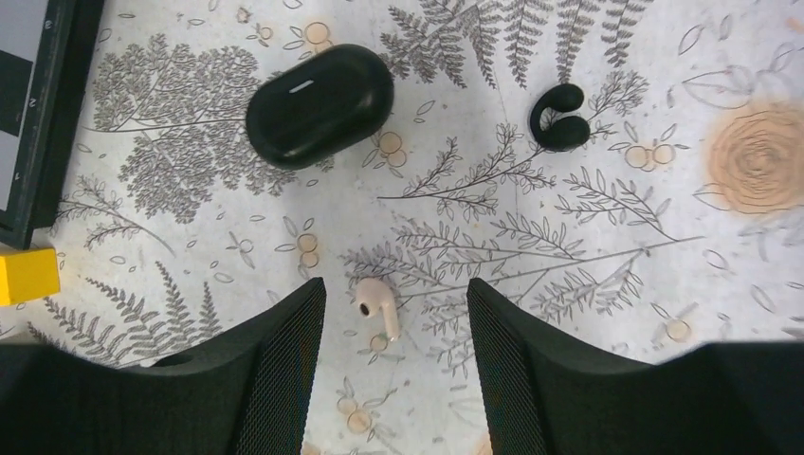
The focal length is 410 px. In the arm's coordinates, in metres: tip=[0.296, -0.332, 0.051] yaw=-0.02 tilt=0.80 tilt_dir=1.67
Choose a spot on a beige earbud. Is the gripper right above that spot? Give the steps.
Beige earbud: at (375, 296)
Going straight down, the gripper lands at: (409, 265)
Offset right in the picture ≈ -0.015 m
Offset up in the picture ≈ -0.013 m
Picture right, in the arm's axes = (cos(yaw), sin(yaw)) = (cos(-0.02), sin(-0.02)) = (1.000, -0.020)
Picture up, in the arm's axes = (-sin(yaw), cos(yaw)) = (0.020, 1.000)
Move = offset right · picture right + offset up · picture up = -0.015 · (1.000, -0.020) + (-0.013) · (0.020, 1.000) = (-0.015, -0.013) m
Goal = tip + move = (0.296, -0.332) + (-0.015, -0.013) = (0.281, -0.345) m
Length of the move = √((-0.015)² + (-0.013)²) = 0.01985 m
Lined up (within 0.02 m)? 0.01985 < 0.02, so yes
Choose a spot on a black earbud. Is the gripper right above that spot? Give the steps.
Black earbud: at (565, 136)
Going straight down, the gripper lands at: (409, 265)
Offset right in the picture ≈ 0.064 m
Offset up in the picture ≈ 0.056 m
Picture right, in the arm's axes = (cos(yaw), sin(yaw)) = (cos(-0.02), sin(-0.02)) = (1.000, -0.020)
Picture up, in the arm's axes = (-sin(yaw), cos(yaw)) = (0.020, 1.000)
Move = offset right · picture right + offset up · picture up = 0.064 · (1.000, -0.020) + 0.056 · (0.020, 1.000) = (0.065, 0.055) m
Goal = tip + move = (0.296, -0.332) + (0.065, 0.055) = (0.361, -0.277) m
Length of the move = √(0.065² + 0.055²) = 0.085 m
Lined up (within 0.02 m)? 0.085 ≥ 0.02, so no
